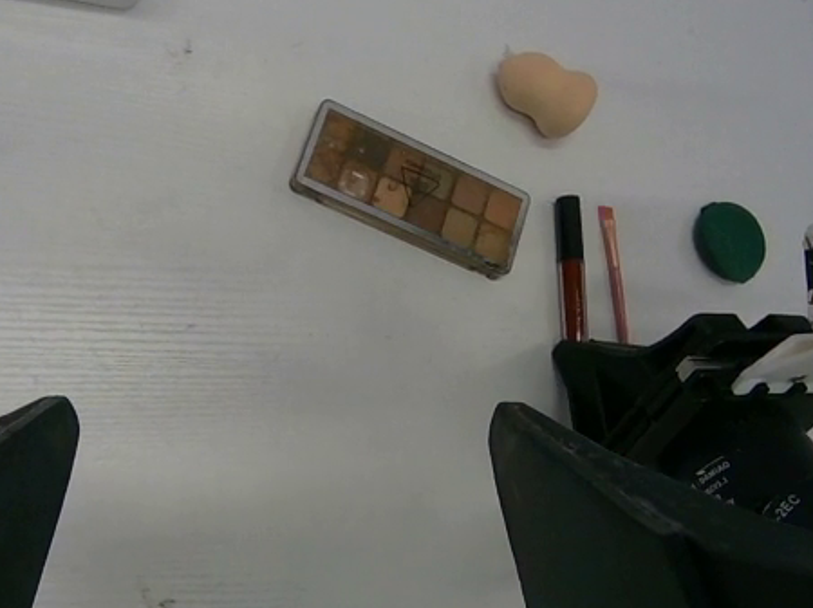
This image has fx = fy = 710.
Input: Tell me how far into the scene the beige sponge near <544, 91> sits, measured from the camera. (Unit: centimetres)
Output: The beige sponge near <544, 91> sits about 38.5 cm away.
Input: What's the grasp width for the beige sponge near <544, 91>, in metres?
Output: I'd say 0.033 m.
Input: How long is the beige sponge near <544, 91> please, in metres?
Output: It's about 0.057 m long.
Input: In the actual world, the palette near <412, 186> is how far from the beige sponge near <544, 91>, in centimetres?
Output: Roughly 9.1 cm.
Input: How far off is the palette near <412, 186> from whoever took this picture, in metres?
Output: Roughly 0.380 m.
